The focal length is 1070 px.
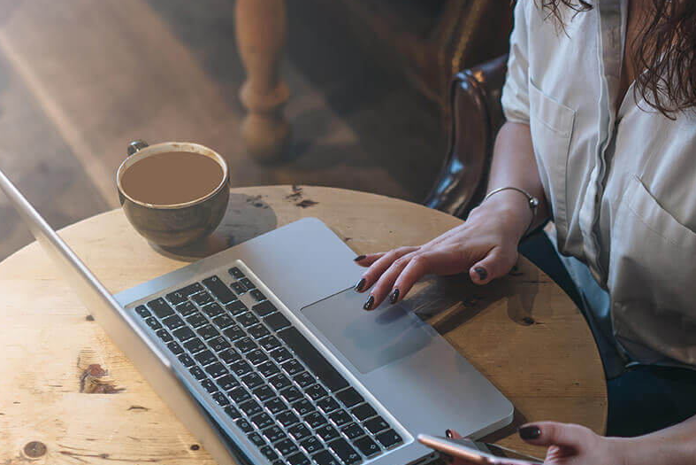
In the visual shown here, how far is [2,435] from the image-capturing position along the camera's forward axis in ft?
3.37

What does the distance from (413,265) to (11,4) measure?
2.36m

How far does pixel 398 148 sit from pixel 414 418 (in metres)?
1.64

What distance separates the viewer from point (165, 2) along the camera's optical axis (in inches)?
122

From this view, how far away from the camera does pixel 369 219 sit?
1.30m

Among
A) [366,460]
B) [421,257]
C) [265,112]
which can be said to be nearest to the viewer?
[366,460]

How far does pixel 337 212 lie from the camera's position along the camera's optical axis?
4.29 feet

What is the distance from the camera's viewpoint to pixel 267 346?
1.09 meters

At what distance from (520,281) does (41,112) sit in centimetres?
187

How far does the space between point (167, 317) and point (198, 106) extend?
1.67m

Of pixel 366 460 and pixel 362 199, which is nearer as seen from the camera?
pixel 366 460

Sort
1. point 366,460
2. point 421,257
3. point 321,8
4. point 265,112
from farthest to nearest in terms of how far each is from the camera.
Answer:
point 321,8 > point 265,112 > point 421,257 > point 366,460

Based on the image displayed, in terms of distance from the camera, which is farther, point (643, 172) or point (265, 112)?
point (265, 112)

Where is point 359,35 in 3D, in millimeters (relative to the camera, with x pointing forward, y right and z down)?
(2768, 30, -496)

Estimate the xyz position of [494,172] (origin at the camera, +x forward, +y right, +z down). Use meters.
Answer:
(1.41, 0.19, -0.08)

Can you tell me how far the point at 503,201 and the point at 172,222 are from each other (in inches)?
15.9

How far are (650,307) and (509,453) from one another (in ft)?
1.23

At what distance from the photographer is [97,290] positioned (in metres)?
0.94

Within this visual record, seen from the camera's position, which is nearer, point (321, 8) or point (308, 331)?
point (308, 331)

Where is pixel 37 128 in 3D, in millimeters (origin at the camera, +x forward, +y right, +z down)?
(2712, -769, -254)

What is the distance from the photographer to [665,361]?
1238 mm

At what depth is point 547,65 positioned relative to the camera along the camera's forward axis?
135 cm

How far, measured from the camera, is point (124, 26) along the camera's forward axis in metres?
3.04
